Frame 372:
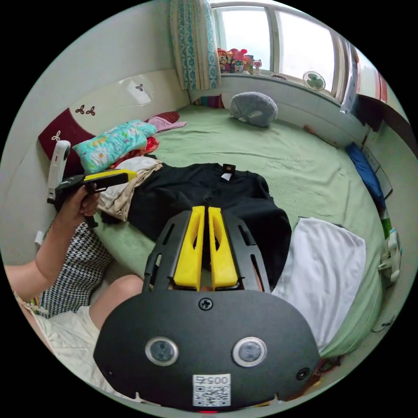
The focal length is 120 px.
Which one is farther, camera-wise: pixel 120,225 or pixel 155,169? pixel 155,169
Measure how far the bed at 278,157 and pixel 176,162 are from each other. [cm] 62.8
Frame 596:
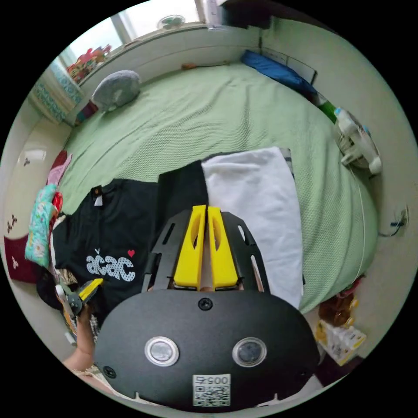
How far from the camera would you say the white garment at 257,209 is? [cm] 19.6
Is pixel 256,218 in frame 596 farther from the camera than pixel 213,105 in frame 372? No.
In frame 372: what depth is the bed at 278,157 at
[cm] 64.8
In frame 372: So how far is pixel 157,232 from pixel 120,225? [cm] 22.6
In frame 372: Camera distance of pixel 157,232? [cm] 44.1
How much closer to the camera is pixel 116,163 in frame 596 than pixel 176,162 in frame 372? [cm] 23.3
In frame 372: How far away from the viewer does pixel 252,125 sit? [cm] 94.2
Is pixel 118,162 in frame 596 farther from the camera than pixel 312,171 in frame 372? No.
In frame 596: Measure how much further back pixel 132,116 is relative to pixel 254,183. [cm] 31.8
